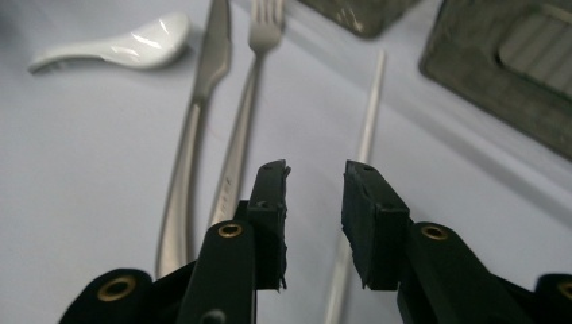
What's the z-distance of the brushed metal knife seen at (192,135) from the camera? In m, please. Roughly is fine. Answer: 0.18
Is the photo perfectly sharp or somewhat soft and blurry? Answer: Somewhat soft and blurry
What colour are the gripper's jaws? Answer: The gripper's jaws are black.
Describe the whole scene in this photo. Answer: A black two-jawed gripper reaches over a pale surface. Beyond and below it are a white spoon, a metal knife, a fork and a thin pale stick resembling a chopstick. Parts of dark greyish tray-like objects show at the top and upper right.
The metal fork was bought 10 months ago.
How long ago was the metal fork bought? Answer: 10 months ago
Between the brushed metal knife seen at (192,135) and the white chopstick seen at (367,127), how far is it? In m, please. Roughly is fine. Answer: 0.10
